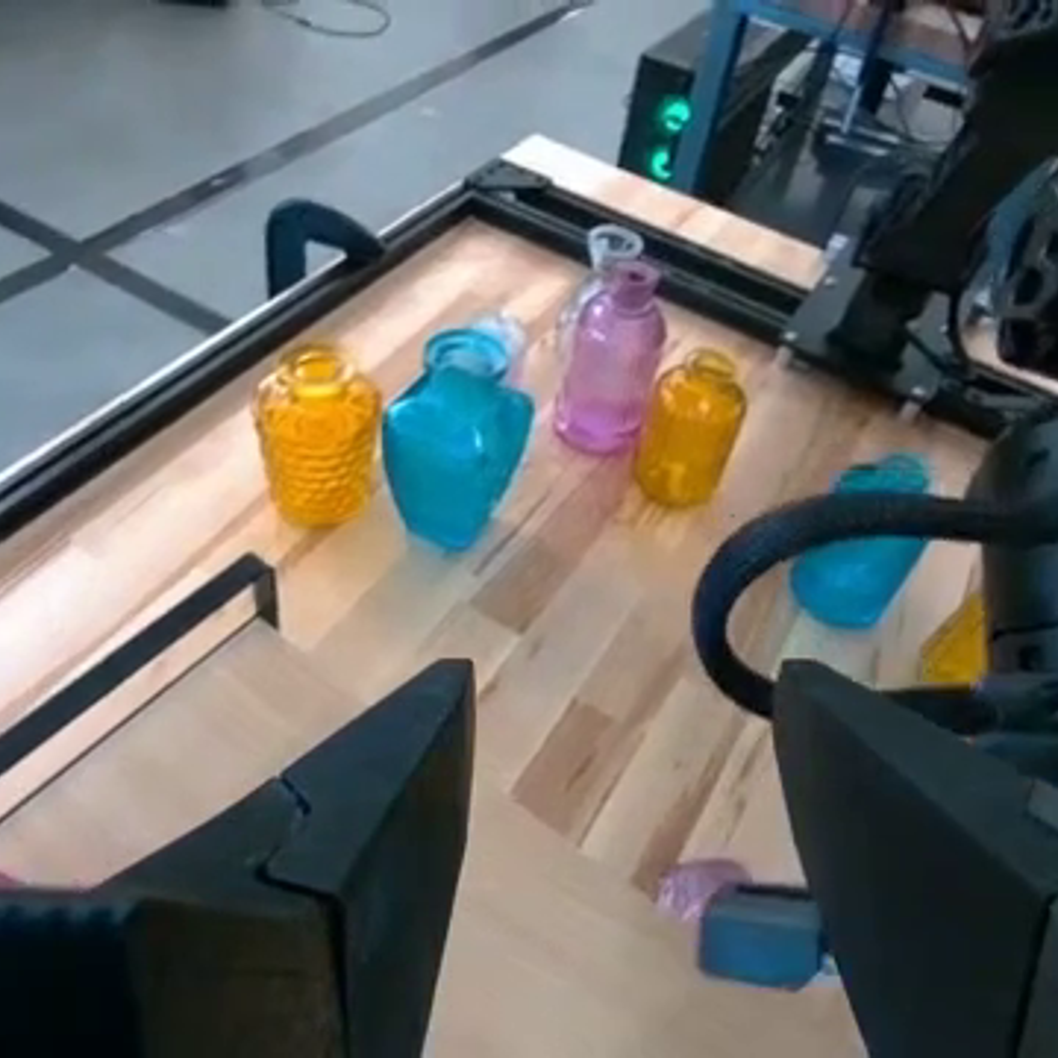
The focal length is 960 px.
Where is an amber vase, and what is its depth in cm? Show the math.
Pixel: (321, 401)
Edges: (318, 345), (318, 524)
Size in the image = 524 - 345 = 179 px
Actual size ≈ 10.6 cm
Depth = focal length * actual size / size in the image = 960 * 10.6 / 179 = 56.8 cm
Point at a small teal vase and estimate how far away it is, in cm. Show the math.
Pixel: (459, 421)
Edges: (395, 403), (513, 469)
Size in the image = sqrt((513 - 395)^2 + (469 - 403)^2) = 135 px
Actual size ≈ 7.6 cm
Depth = focal length * actual size / size in the image = 960 * 7.6 / 135 = 54.0 cm
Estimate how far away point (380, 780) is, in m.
0.073
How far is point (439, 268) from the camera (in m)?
0.789
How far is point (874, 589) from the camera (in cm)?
56.3
